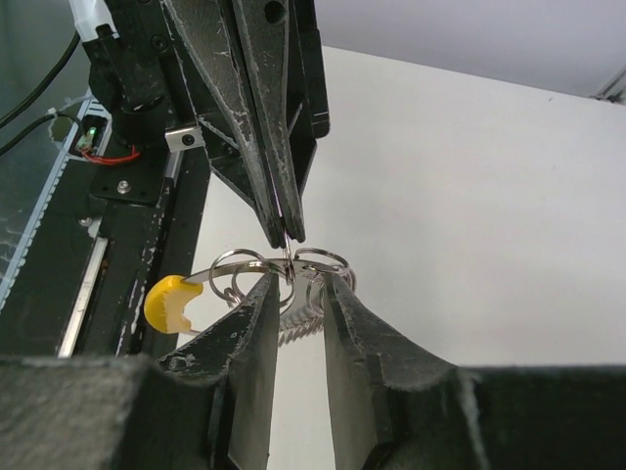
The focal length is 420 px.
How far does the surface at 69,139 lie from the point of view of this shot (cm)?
Roughly 47.8 cm from the viewpoint.

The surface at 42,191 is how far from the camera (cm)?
Close to 43.7 cm.

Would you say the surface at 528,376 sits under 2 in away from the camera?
yes

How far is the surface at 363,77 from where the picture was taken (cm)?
64.0 cm, roughly.

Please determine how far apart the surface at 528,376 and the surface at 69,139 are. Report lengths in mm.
Looks like 549 mm.

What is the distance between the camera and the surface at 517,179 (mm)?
596 mm, roughly.

